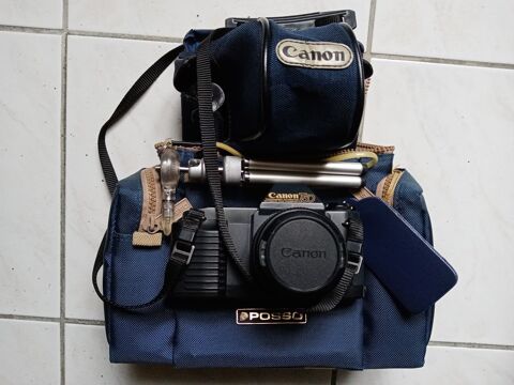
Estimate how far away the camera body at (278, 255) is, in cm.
29.7
